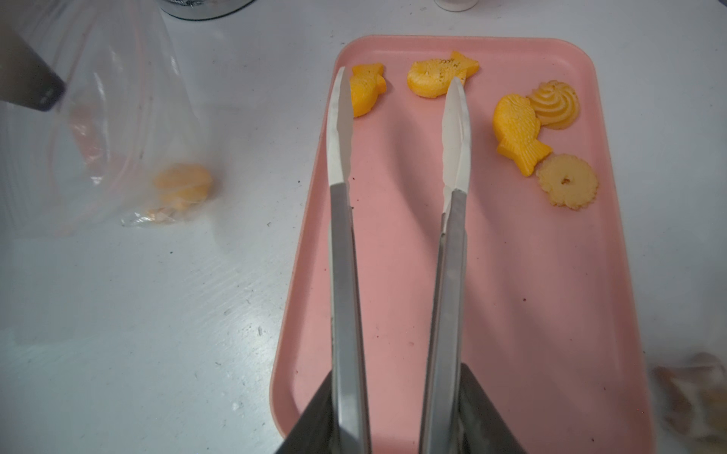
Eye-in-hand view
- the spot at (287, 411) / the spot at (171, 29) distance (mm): 382
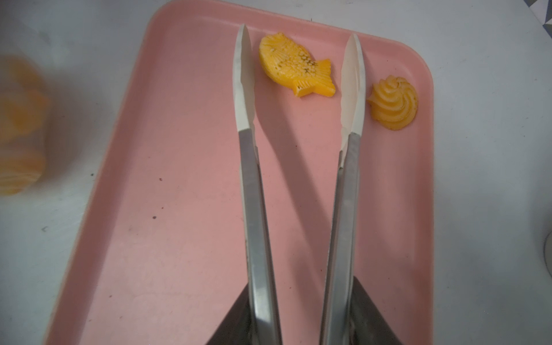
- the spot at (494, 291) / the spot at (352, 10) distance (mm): 253
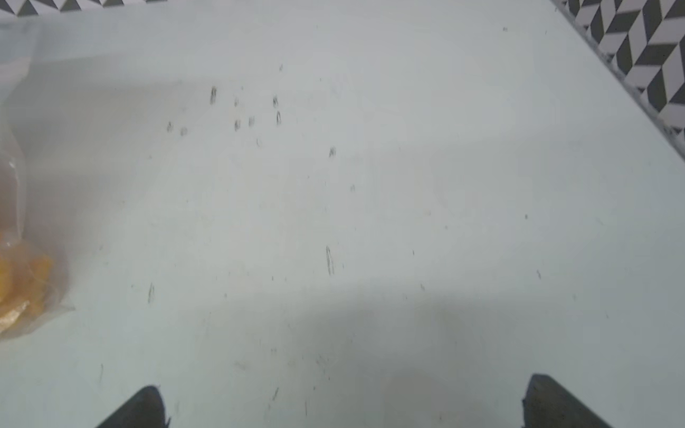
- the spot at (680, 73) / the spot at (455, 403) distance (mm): 321
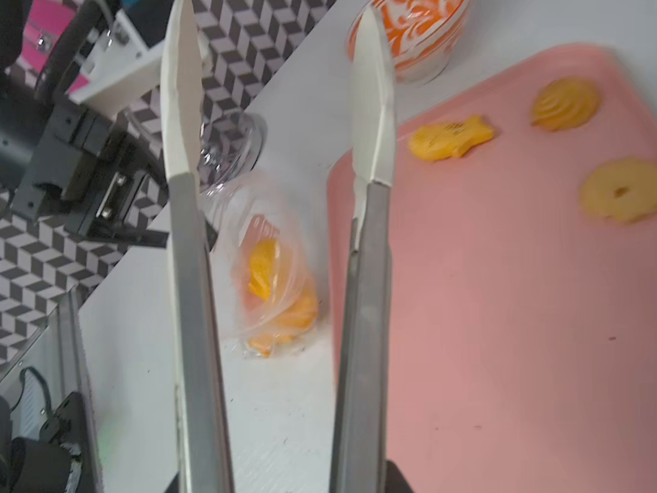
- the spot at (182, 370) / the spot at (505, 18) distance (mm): 434
